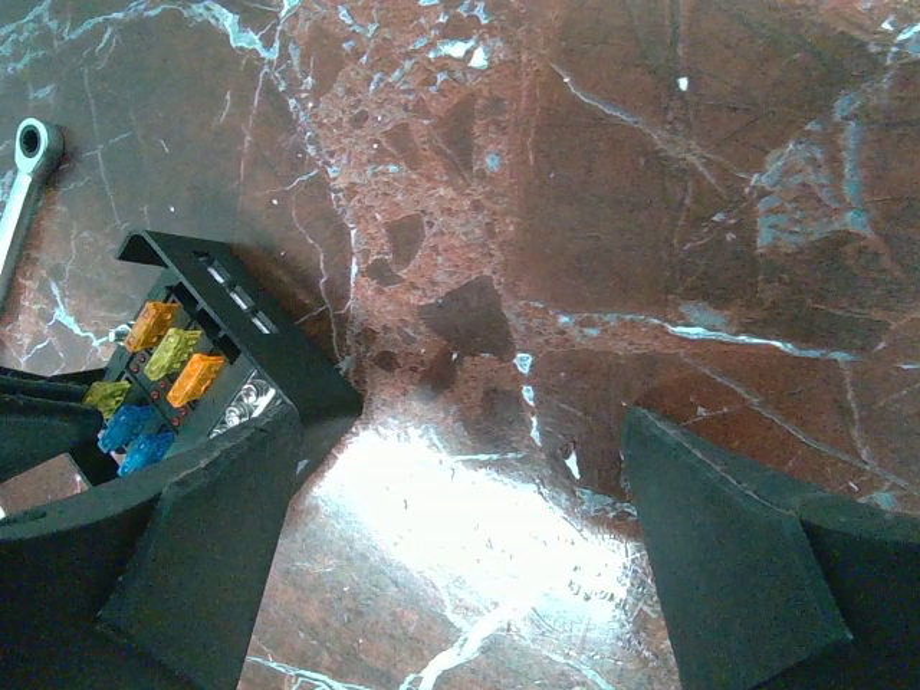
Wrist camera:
Is the ratchet wrench less than 50cm away from the gripper tips or not? Answer yes or no.
yes
Do you know how far the fingertips are from the small yellow fuse seen at (170, 355), in cm?
8.9cm away.
